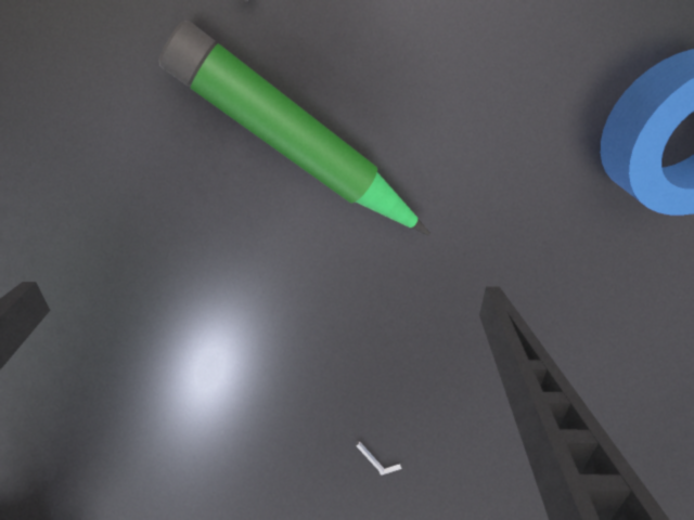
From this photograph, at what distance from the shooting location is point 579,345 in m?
0.222

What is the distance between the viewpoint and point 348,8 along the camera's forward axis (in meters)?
0.134

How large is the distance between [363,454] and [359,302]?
0.401 ft

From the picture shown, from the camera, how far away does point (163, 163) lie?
0.526 feet

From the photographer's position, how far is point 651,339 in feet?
0.726

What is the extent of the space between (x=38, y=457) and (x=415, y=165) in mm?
278

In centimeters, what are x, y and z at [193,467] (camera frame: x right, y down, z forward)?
(-9.6, 12.9, 27.2)

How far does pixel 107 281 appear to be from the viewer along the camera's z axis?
0.190m

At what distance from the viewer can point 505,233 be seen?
0.599 feet

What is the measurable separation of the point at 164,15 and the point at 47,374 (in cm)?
18.5

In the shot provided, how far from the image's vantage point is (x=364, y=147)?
0.524 ft

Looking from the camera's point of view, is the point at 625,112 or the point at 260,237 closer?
the point at 625,112

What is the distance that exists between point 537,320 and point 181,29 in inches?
7.46

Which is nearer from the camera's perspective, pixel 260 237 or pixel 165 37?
pixel 165 37

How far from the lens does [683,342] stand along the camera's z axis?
224 mm

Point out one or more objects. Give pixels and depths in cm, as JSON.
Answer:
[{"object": "marker", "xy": [279, 121], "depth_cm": 13.8}, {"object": "hex key", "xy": [375, 462], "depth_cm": 27.1}]

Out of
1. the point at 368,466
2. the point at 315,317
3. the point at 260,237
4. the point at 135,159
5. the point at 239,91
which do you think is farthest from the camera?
the point at 368,466

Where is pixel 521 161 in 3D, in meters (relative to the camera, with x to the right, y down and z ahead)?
(0.066, -0.037, 0.165)
